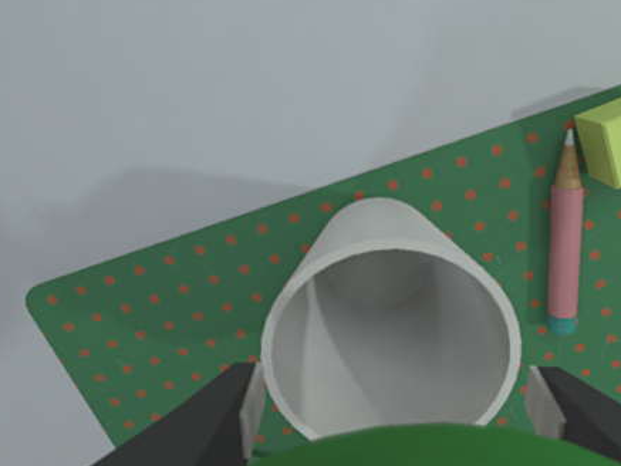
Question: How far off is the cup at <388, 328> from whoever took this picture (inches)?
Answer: That's 8 in.

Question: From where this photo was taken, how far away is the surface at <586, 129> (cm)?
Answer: I'd say 19 cm.

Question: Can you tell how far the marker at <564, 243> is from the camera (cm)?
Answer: 20 cm, roughly.

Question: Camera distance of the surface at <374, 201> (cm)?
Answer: Estimated at 20 cm.

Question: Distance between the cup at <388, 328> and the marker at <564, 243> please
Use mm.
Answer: 80 mm or so.

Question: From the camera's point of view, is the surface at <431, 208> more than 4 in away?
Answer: Yes.

